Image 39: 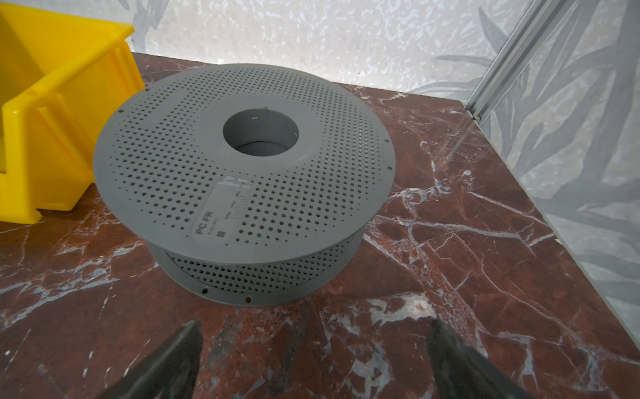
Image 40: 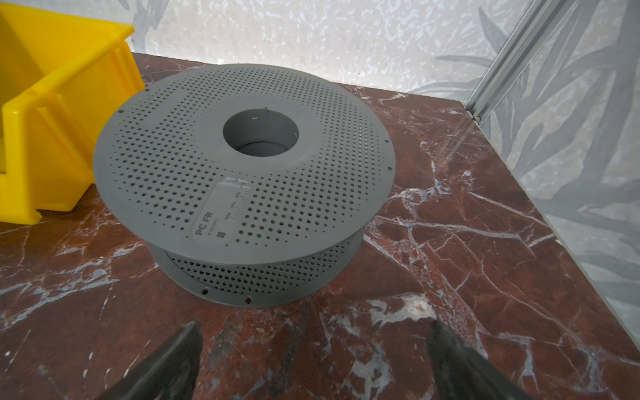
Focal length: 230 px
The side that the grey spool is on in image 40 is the left.
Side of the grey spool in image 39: left.
